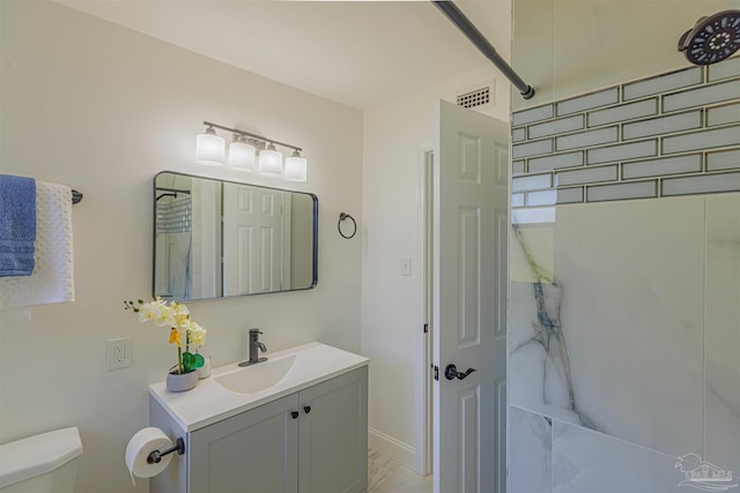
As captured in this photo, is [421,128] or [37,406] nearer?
[37,406]

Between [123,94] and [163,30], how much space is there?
0.35 metres

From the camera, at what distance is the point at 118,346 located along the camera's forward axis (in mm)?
1490

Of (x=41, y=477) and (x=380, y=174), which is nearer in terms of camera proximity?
(x=41, y=477)

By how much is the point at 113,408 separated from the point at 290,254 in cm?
111

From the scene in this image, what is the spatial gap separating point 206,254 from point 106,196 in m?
0.48

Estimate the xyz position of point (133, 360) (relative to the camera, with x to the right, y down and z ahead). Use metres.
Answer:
(-1.07, 0.52, 1.54)

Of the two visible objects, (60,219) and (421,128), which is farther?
(421,128)

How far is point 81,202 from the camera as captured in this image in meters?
1.41

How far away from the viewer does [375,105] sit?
2.43m

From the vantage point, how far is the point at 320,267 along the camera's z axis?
7.50 feet

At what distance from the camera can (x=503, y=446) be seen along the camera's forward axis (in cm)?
160

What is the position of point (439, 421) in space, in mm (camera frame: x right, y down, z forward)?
(273, 686, 1320)

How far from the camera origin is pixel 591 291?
866 millimetres

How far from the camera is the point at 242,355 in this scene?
6.22 feet

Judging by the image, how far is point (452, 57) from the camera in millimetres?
1804

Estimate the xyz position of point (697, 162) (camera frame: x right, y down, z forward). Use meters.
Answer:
(0.71, -0.18, 0.73)

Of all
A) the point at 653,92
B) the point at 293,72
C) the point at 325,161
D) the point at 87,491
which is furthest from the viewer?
the point at 325,161

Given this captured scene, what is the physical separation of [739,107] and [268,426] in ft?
5.87

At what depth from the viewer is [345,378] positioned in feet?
5.93

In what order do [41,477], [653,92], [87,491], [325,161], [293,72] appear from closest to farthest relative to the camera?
[653,92] < [41,477] < [87,491] < [293,72] < [325,161]

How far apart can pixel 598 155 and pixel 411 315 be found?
1563 mm

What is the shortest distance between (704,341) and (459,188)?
0.89m
